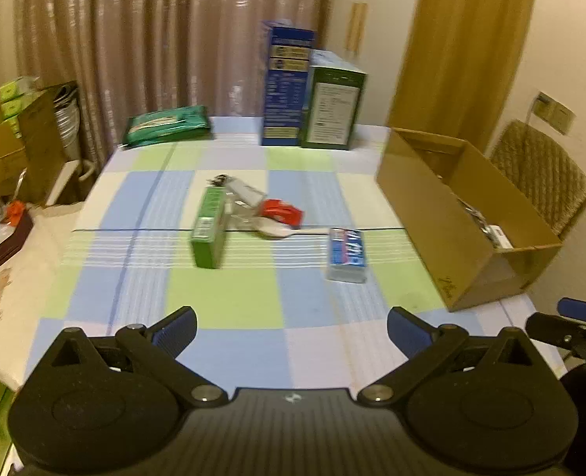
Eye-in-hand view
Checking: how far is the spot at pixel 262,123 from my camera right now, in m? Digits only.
0.618
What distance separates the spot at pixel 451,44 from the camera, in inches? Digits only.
26.0
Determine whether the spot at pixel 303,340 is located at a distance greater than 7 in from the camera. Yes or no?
yes
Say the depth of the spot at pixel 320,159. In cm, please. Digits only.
64.8
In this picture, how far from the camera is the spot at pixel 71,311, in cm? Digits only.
30.2
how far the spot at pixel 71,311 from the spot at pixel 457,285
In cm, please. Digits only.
53.8
